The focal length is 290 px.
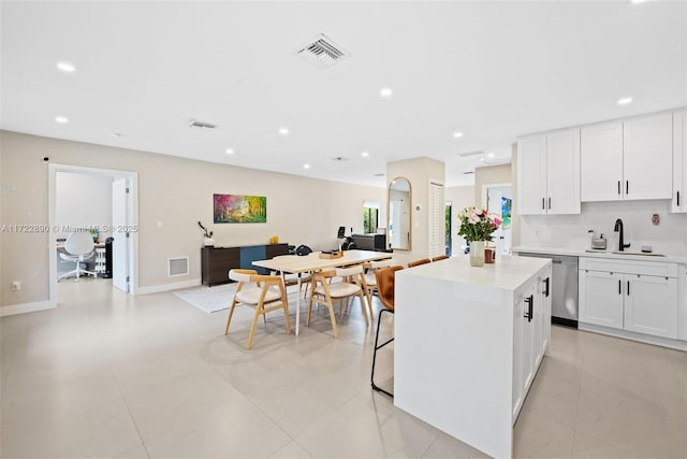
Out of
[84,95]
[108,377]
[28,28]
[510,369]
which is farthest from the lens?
[84,95]

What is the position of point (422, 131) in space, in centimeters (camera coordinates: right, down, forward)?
(110, -137, 411)

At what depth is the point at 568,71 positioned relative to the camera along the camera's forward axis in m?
2.46

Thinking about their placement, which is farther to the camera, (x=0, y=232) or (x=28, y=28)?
(x=0, y=232)

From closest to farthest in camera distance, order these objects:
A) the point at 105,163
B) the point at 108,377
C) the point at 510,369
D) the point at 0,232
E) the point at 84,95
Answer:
the point at 510,369 → the point at 108,377 → the point at 84,95 → the point at 0,232 → the point at 105,163

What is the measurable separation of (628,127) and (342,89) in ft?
11.2

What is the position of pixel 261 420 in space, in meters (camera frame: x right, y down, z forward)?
(-0.53, 1.24, 1.91)

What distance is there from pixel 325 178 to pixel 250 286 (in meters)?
4.39

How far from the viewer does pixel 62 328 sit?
3.56 m

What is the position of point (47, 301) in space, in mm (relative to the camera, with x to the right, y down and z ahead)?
(-4388, 1067, 4355)

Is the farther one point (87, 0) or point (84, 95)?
point (84, 95)

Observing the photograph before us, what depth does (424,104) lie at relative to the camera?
3.18 metres

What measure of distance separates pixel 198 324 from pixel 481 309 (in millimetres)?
3431

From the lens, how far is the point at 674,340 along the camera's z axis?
2.98m

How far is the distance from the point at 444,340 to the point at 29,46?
3.53 meters

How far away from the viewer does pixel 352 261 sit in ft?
12.8

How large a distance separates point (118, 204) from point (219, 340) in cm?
419

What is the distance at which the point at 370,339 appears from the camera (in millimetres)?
3240

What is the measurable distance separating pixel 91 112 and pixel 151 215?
2.37 metres

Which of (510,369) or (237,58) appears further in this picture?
(237,58)

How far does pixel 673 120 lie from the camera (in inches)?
126

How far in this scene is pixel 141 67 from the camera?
242cm

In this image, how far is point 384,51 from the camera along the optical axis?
220cm
